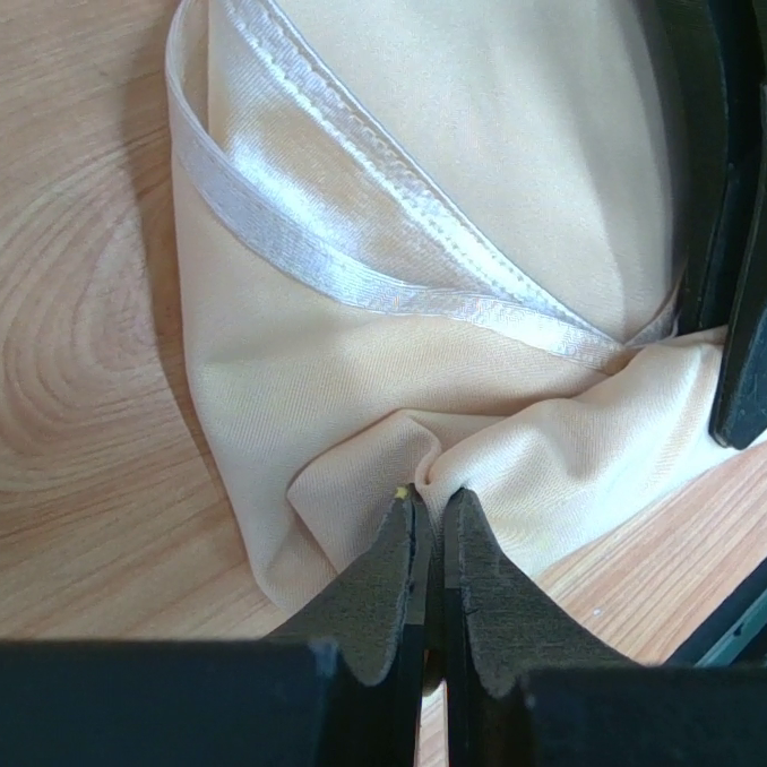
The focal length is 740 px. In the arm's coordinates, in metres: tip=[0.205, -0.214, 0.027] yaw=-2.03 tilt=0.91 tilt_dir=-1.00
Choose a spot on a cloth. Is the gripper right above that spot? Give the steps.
Cloth: pixel (428, 199)
Spot straight below the gripper: (384, 486)
Offset right in the image ≈ 0.008 m
Offset up in the image ≈ 0.064 m
Image right, in the arm's axes = (cos(yaw), sin(yaw)) = (cos(-2.03), sin(-2.03)) = (-0.443, -0.896)
Image up, in the arm's axes = (-sin(yaw), cos(yaw)) = (0.896, -0.443)
Move = offset right × image right + offset up × image up = 0.008 × (-0.443, -0.896) + 0.064 × (0.896, -0.443) = (0.054, -0.036) m
Goal = tip + move = (0.205, -0.214) + (0.054, -0.036) = (0.259, -0.250) m
Distance to move = √(0.054² + (-0.036)²) = 0.065 m
Lined up (within 0.02 m)? 0.065 ≥ 0.02, so no
